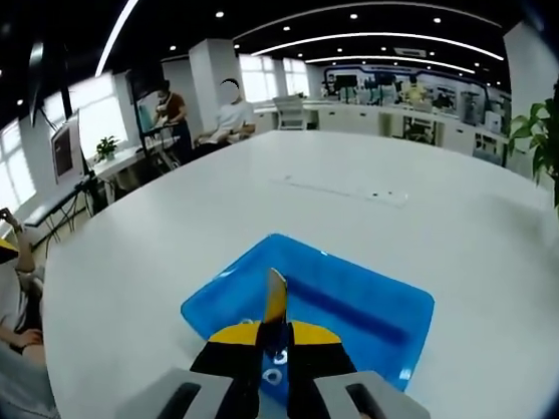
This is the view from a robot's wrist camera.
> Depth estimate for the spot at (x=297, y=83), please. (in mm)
The camera is 5271 mm from the spot at (x=297, y=83).
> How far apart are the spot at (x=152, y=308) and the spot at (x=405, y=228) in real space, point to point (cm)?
It's about 36.9 cm.
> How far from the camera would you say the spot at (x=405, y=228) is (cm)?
About 28.2 cm.
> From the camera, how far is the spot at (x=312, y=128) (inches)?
It's 103.5 in away.
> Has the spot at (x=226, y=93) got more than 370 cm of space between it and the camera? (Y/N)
N
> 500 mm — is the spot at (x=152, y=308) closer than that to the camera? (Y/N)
Y
